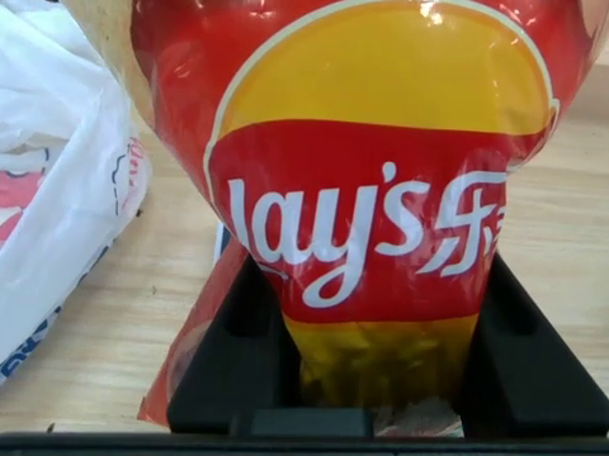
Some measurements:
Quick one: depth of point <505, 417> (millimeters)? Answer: 66 mm.
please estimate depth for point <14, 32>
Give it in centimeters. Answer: I'd estimate 28 cm.
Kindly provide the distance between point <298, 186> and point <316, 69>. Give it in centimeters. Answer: Roughly 2 cm in a straight line.
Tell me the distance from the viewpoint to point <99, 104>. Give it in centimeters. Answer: 24 cm or so.
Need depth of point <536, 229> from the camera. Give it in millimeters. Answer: About 300 mm from the camera.
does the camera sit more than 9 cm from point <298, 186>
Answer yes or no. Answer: no
